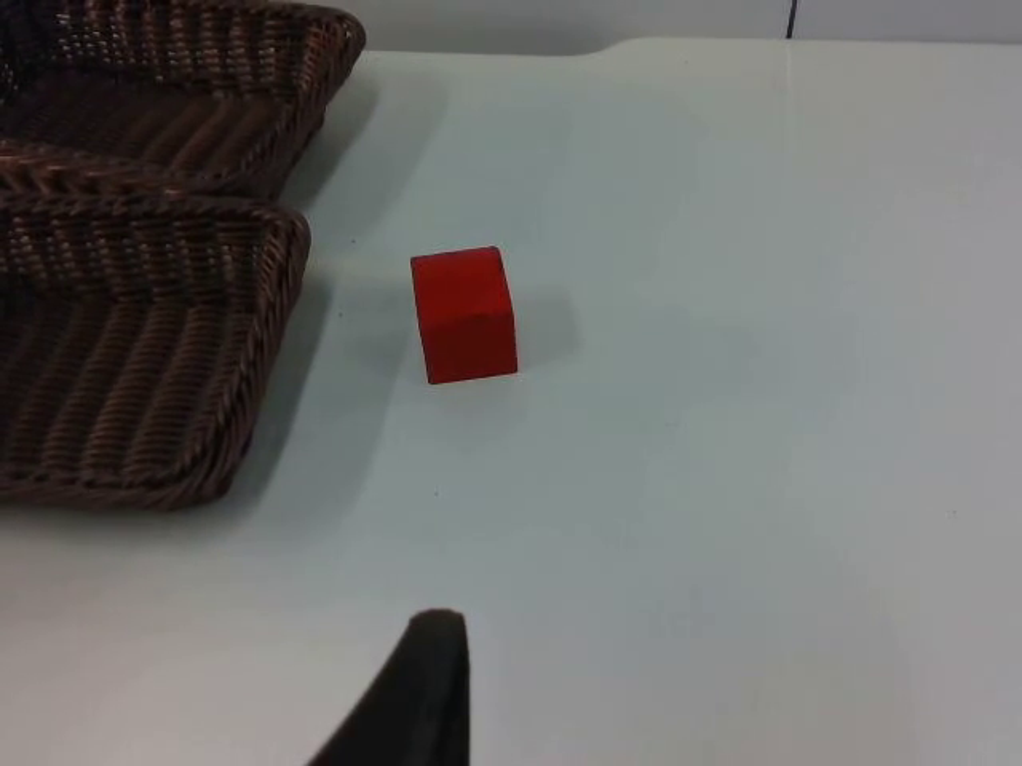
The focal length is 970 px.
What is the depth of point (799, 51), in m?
0.70
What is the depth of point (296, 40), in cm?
65.3
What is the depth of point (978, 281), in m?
0.54
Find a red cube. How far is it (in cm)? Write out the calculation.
Position in the image: (465, 313)
Edge pixels: (456, 250), (475, 378)
Size in pixels = sqrt((475 - 456)**2 + (378 - 250)**2) = 129 px
True size ~ 6.7 cm
Distance = focal length * true size / size in pixels = 970 * 6.7 / 129 = 50.4 cm
